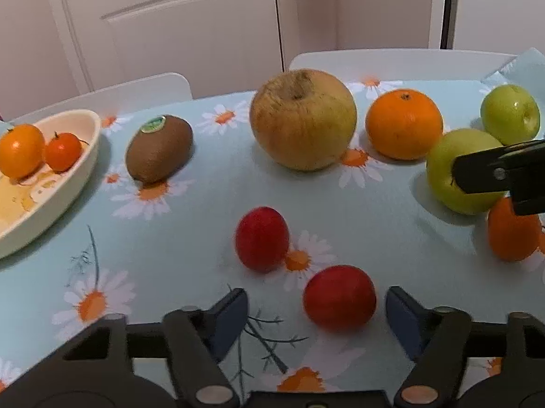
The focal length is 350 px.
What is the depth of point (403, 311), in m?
0.116
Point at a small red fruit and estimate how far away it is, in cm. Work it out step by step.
Location: (263, 235)
Edge pixels: (262, 207), (262, 272)
Size in pixels = 272 - 207 = 65 px
Physical size: about 3.4 cm
Distance = focal length * physical size / size in pixels = 350 * 3.4 / 65 = 18.3 cm
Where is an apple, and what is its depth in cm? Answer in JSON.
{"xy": [508, 113], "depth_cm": 23.8}
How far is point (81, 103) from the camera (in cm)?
30.9
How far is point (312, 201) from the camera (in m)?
0.226
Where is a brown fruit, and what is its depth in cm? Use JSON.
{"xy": [159, 149], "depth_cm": 23.3}
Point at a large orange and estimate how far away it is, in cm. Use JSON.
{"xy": [403, 121], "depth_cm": 22.8}
